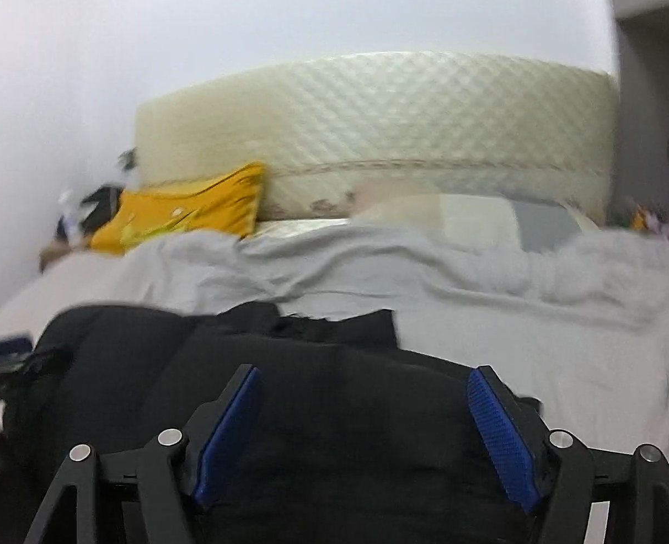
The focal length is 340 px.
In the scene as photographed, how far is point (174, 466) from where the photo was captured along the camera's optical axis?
0.064 metres

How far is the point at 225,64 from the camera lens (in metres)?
1.038

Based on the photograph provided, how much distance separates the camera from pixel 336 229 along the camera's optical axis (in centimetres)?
62.0

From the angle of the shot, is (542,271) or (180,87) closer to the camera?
(542,271)

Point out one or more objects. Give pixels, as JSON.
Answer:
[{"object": "jacket", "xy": [143, 353]}]

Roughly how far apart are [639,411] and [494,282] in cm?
31.3

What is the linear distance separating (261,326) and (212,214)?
624 mm

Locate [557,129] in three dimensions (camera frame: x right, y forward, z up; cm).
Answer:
(67.3, 80.9, 44.8)

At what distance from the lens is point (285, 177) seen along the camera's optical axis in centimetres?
106.9

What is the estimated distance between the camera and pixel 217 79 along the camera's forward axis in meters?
0.998

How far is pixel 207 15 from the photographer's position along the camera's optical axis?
967mm

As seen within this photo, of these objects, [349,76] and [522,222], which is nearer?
[522,222]

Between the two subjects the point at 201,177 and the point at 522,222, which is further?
the point at 201,177

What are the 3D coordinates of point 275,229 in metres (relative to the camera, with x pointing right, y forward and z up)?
(-0.178, 1.004, 0.126)

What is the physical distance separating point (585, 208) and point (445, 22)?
2.531ft

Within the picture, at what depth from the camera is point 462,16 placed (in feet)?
2.663

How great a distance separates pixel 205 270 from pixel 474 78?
890 millimetres

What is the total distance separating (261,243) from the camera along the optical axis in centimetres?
61.7
